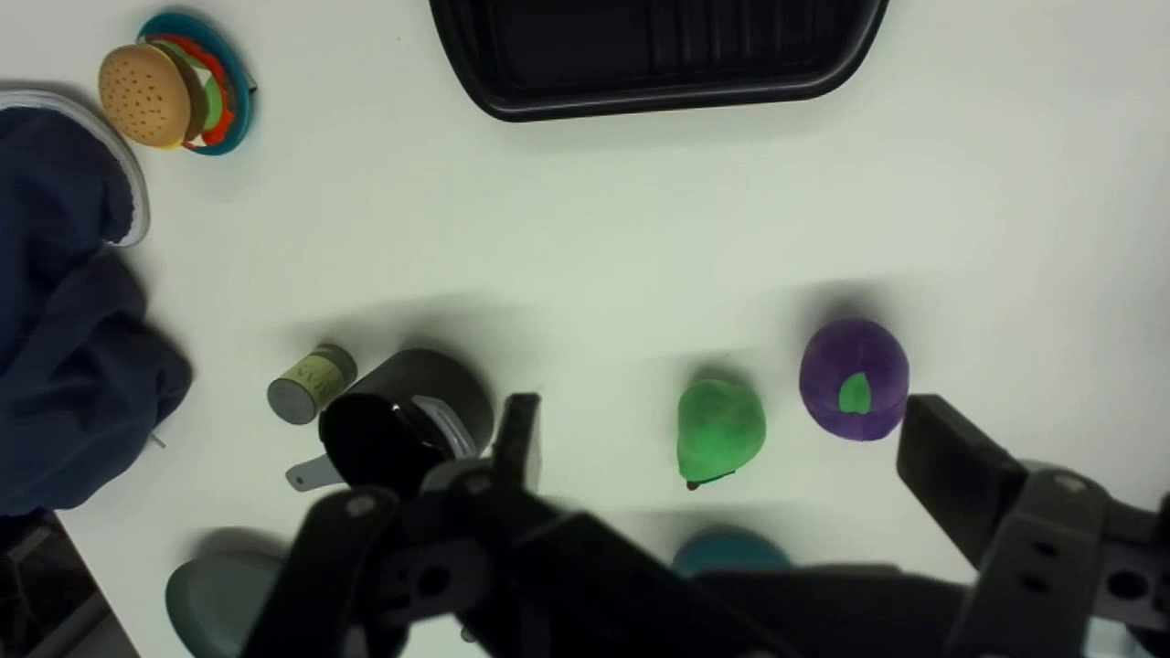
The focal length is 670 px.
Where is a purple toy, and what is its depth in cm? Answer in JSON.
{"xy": [855, 366], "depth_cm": 39.4}
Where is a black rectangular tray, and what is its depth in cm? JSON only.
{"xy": [554, 58], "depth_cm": 41.8}
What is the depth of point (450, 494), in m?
0.113
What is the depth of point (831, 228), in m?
0.424
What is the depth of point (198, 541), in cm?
74.8
